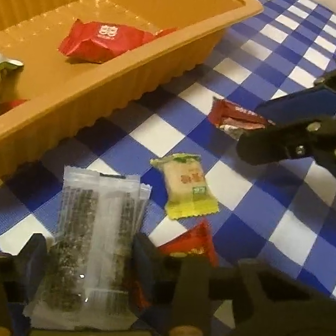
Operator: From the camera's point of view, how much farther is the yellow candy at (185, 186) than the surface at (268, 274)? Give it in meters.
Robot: 0.09 meters.
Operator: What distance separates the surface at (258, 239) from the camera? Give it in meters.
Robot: 0.19 meters.
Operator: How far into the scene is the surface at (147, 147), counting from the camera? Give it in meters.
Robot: 0.21 meters.
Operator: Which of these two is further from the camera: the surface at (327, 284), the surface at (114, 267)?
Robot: The surface at (327, 284).
